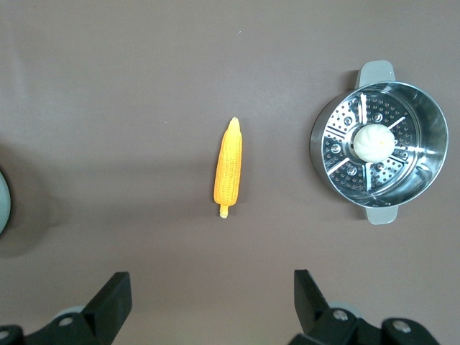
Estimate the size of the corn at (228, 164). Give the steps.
Real span ≈ 21.4 cm
Edges: (222, 217), (235, 117)
Apparent span = √((235 - 222)² + (217 - 117)²) = 101 px
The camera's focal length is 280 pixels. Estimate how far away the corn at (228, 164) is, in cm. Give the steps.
Distance = focal length · real span / apparent span = 280 · 21.4 / 101 = 59.3 cm
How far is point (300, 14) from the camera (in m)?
0.54
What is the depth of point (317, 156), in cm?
54.2
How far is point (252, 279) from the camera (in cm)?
64.9
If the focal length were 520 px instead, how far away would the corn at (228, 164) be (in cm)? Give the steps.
Distance = focal length · real span / apparent span = 520 · 21.4 / 101 = 110.2 cm
